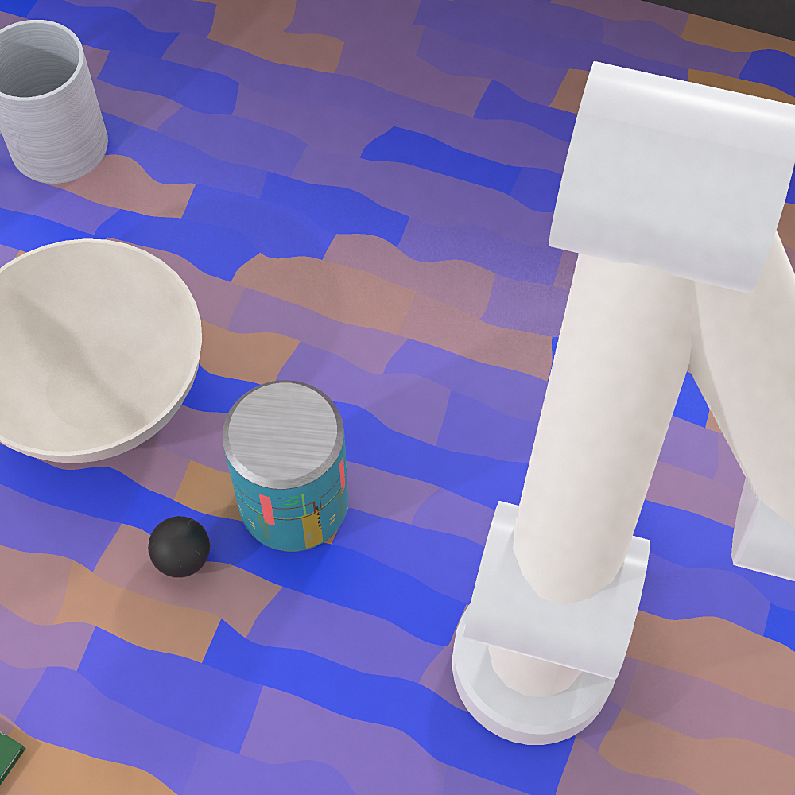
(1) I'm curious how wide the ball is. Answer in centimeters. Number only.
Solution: 3.9
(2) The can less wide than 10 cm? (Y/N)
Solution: Y
